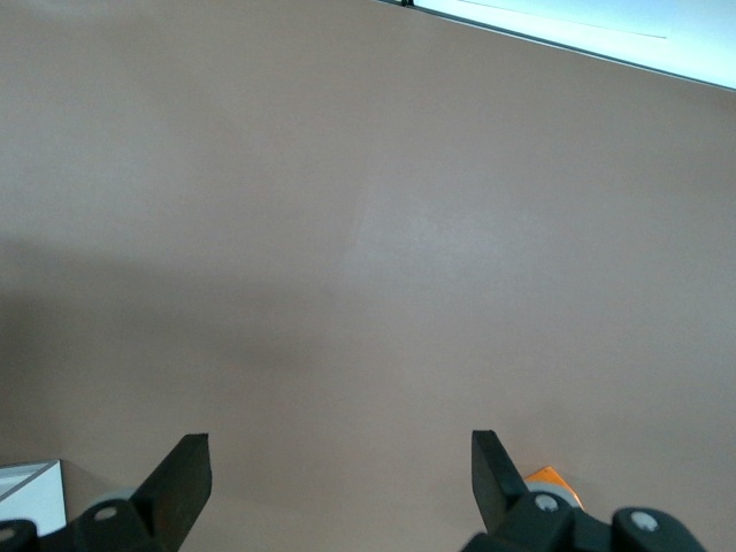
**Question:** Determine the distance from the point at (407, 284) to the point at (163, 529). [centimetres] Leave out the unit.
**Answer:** 48.0

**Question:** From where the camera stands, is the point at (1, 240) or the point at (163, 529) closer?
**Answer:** point at (163, 529)

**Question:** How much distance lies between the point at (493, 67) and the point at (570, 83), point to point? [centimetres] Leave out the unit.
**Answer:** 10.3

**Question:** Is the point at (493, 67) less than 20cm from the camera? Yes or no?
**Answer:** No.

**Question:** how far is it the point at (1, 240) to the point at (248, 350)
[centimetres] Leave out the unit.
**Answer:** 34.8

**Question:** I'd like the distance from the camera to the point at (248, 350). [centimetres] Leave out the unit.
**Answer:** 58.2

